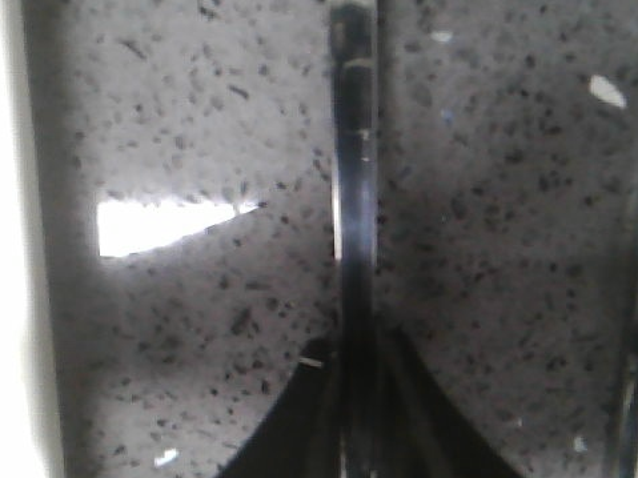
Q1. Would you say the utensil at (x=353, y=103) lies more than 2 inches from where the camera is? (yes/no)
A1. Yes

Q2. In this picture, how far from the camera is the surface at (x=472, y=145)? A rough figure will do. Use a full sentence.
A2. The scene depth at the surface at (x=472, y=145) is 5 inches.

Q3. Please report the distance between the lens and the surface at (x=5, y=394). A rough figure will do. Use a full sentence.
A3. The surface at (x=5, y=394) is at a depth of 5 inches.

Q4. How much distance separates the camera from the surface at (x=264, y=7)? A rough figure will do. Use a full sentence.
A4. Looking through the camera, the surface at (x=264, y=7) is about 4 inches away.

